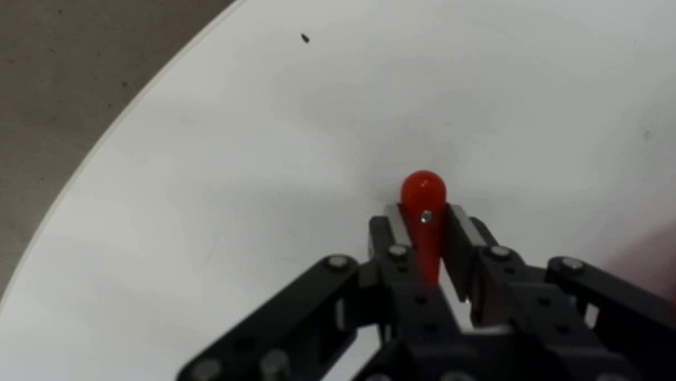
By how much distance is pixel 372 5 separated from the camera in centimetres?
16.5

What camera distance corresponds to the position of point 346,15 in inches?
6.53

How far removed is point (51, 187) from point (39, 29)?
1.129 ft

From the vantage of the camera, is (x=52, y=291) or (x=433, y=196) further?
(x=52, y=291)

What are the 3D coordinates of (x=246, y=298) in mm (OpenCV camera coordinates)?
(-44, 52, 200)

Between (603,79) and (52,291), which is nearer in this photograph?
(603,79)

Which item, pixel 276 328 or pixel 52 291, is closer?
pixel 276 328

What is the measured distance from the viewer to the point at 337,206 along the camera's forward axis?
0.186 metres

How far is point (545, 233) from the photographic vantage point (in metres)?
0.188

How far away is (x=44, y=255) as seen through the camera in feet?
0.637

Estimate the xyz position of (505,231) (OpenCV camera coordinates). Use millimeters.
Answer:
(77, 19, 188)

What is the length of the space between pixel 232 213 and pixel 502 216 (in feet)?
0.401

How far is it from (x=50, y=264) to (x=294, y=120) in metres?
0.133

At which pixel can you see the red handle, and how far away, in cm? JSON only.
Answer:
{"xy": [424, 189], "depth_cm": 16.1}

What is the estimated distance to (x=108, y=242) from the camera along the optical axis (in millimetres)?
192

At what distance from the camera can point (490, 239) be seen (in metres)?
0.139

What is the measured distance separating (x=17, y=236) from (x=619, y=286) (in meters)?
1.221

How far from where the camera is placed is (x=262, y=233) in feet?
0.624
